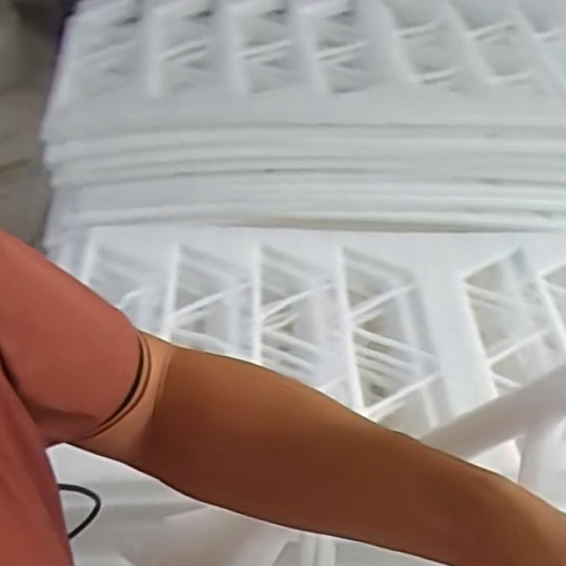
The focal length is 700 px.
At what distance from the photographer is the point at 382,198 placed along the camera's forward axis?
127.3cm

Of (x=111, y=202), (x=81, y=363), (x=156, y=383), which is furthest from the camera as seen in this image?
(x=111, y=202)

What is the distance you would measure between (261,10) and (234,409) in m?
1.282

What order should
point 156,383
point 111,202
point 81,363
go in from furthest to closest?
point 111,202, point 156,383, point 81,363

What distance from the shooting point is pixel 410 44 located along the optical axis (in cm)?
141.2

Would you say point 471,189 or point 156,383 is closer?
point 156,383

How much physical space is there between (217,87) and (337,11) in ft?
1.517

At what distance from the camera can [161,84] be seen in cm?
125.0

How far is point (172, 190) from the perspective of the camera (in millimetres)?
1245

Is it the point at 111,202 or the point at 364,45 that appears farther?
the point at 364,45

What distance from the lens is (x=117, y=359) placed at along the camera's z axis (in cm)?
37.6

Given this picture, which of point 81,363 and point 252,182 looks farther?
point 252,182

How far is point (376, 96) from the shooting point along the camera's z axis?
124.9cm

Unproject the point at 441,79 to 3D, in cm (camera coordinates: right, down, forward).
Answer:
(29.9, -38.2, 131.4)

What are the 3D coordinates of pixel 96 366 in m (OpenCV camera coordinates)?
(-0.096, 0.043, 0.363)

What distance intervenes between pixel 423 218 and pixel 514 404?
95.6cm

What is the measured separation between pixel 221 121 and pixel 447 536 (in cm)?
97.0

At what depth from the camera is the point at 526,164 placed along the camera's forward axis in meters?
1.273

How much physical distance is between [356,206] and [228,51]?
0.393 metres

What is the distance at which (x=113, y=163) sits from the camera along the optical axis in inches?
47.48

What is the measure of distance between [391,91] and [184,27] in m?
0.461

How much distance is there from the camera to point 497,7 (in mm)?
1552

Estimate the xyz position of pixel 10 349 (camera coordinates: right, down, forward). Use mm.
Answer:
(-123, 30, 322)
